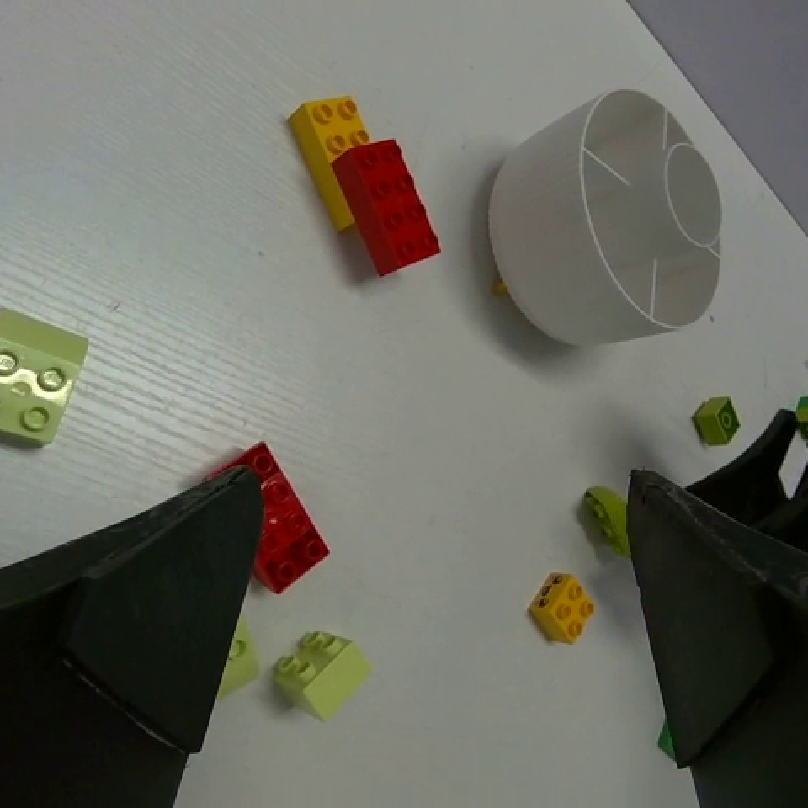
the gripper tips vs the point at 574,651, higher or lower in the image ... higher
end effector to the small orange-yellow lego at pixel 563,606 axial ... 8.6 cm
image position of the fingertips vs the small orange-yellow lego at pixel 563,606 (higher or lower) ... higher
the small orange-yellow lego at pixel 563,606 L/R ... right
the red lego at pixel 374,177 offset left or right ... 4.2 cm left
